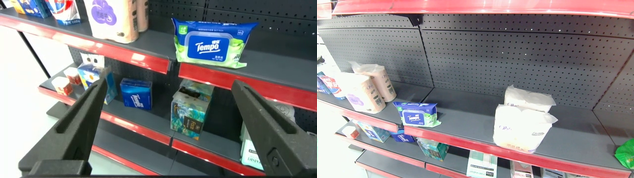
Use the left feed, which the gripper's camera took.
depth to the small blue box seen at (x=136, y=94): 29.9 inches.
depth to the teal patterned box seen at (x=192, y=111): 23.5 inches.
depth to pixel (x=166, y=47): 19.1 inches.
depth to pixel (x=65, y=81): 34.9 inches.
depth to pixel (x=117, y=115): 31.5 inches.
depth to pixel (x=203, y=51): 16.1 inches.
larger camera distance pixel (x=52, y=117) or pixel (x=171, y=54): Pixel (x=52, y=117).
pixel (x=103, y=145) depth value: 41.8 inches.
